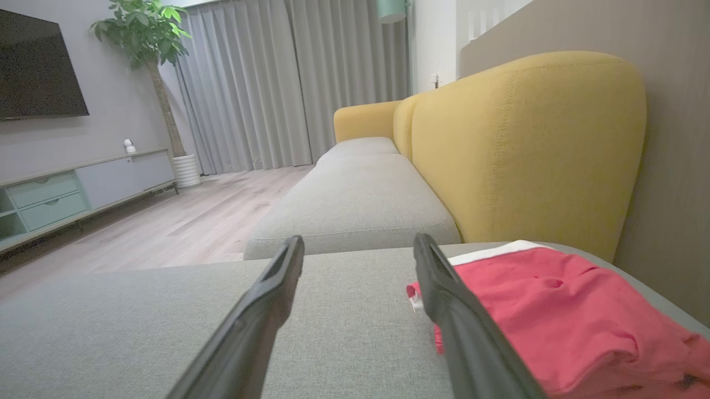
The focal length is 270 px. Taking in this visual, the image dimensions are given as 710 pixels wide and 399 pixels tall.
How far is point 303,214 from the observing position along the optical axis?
2.488 ft

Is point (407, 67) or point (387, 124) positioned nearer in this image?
point (387, 124)

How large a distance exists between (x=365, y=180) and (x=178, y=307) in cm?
74.2

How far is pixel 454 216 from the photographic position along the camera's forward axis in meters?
0.743

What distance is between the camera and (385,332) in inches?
11.33

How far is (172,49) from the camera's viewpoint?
2882mm

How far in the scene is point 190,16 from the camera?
130.11 inches

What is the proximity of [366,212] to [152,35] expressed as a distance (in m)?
3.556

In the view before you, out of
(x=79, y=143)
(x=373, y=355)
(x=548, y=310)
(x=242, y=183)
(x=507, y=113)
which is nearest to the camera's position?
(x=548, y=310)

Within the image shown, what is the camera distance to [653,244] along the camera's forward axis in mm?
509

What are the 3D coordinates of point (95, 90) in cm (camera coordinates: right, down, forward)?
(-244.1, -124.0, 245.4)

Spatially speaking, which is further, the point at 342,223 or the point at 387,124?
the point at 387,124

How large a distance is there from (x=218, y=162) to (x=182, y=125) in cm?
64.3

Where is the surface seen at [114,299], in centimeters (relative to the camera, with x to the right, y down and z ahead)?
(-37.6, 12.2, 41.5)

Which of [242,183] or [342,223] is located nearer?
[342,223]

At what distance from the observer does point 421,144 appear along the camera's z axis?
126.6cm

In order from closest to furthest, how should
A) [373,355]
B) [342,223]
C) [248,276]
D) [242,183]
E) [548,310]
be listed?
[548,310] → [373,355] → [248,276] → [342,223] → [242,183]

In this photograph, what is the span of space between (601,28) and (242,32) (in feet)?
12.808

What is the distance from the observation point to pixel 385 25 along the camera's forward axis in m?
3.284

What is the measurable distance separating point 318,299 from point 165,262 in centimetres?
141.8

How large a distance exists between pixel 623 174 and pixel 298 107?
3.702m

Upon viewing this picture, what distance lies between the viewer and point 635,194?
1.753ft

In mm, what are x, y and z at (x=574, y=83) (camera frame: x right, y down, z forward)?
(391, -246, 470)
